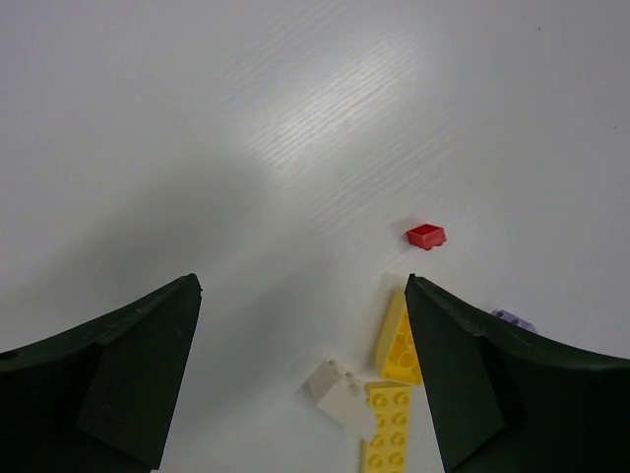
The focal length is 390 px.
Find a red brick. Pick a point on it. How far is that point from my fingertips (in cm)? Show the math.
Where the fingertips would meet: at (301, 285), depth ≈ 14.9 cm
Red brick: at (426, 236), depth ≈ 24.4 cm
Ahead = object depth − fingertip depth = 24.4 − 14.9 = 9.5 cm
Right of the fingertips ≈ 7.5 cm
Down from the fingertips ≈ -1.9 cm
Distance = √(ahead² + right² + down²) = √(9.5² + 7.5² + (-1.9)²) = 12.3 cm
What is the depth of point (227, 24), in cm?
22.2
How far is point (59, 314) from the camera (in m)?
0.229
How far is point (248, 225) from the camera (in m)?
0.242
